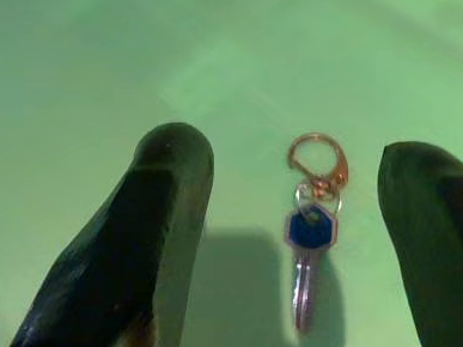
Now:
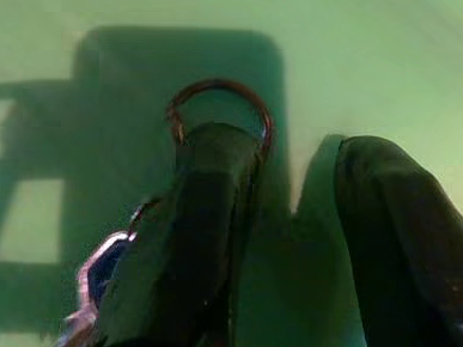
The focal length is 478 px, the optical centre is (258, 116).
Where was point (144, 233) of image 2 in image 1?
on the gripper
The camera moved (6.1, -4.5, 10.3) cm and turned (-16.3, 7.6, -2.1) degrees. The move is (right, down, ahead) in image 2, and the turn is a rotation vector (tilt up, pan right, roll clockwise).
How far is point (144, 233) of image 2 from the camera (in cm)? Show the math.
In image 1: it moves with the camera, so can't triangulate
Estimated depth ≈ 6.7 cm
